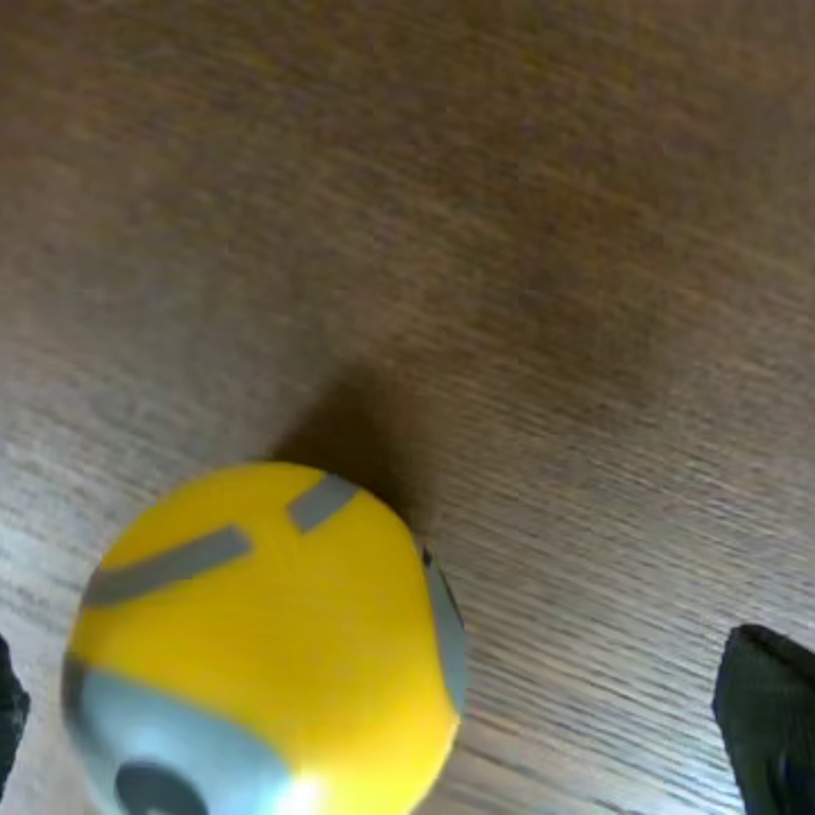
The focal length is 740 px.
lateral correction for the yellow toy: left
